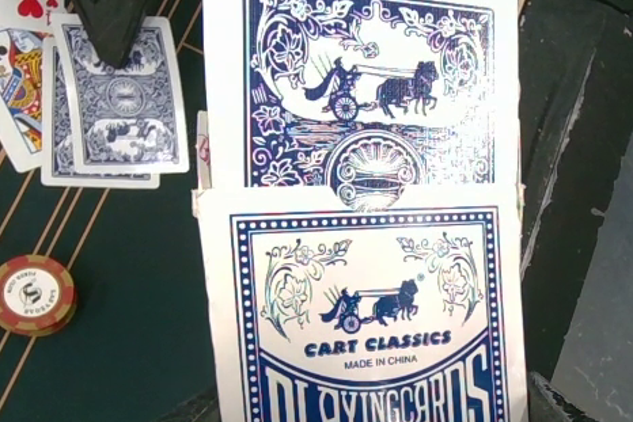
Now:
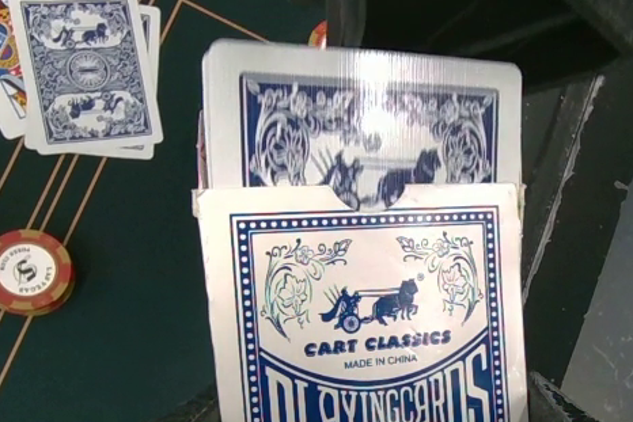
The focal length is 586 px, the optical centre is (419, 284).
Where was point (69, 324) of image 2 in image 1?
[71, 345]
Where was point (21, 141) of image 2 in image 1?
[29, 175]
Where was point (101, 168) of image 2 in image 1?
[103, 199]
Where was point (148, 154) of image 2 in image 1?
[154, 183]
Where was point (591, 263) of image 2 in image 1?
[570, 286]
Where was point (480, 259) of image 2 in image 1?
moved
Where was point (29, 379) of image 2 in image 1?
[31, 397]
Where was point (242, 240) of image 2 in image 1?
moved
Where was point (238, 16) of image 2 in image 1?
hidden
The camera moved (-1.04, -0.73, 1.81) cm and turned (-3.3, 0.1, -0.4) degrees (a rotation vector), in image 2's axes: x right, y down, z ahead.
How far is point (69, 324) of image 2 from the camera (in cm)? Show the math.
Same point in image 1: (71, 345)
Lens distortion: small
Without the rotation = (71, 345) rotated by (3.3, -0.1, 0.4) degrees = (71, 309)
Disparity in y = 309 - 324 = -15 px
Pixels from centre = 309 - 284 = 25 px
Depth = (focal length * move down - pixels from centre * move ahead) / disparity = (586 * (-0.73) - 25 * 1.81) / (-15) = (-427.78 - 45.25) / (-15) = -473.03 / (-15) = 31.5 cm
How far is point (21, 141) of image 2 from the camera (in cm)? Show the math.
Same point in image 1: (29, 175)
Lens distortion: too large to triangulate
Estimated depth ~ 30.7 cm
